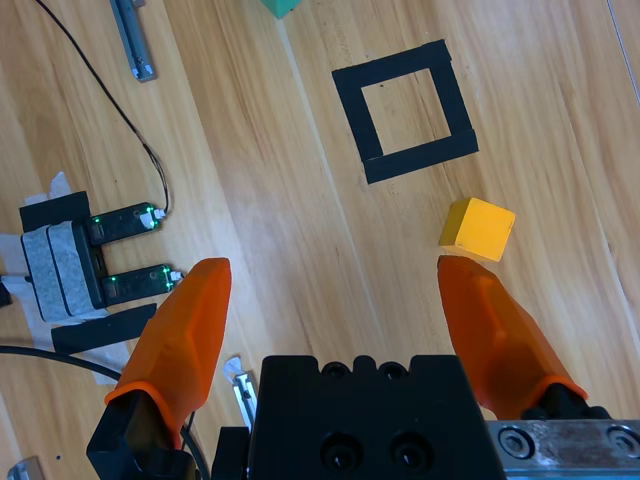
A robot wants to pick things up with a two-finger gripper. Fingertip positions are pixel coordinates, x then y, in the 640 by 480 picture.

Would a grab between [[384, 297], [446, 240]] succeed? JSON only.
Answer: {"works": false, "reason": "finger_hits_object"}

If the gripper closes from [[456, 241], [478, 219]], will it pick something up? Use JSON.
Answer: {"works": false, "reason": "too_narrow"}

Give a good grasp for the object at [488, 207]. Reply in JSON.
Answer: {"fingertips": [[439, 261], [494, 199]]}

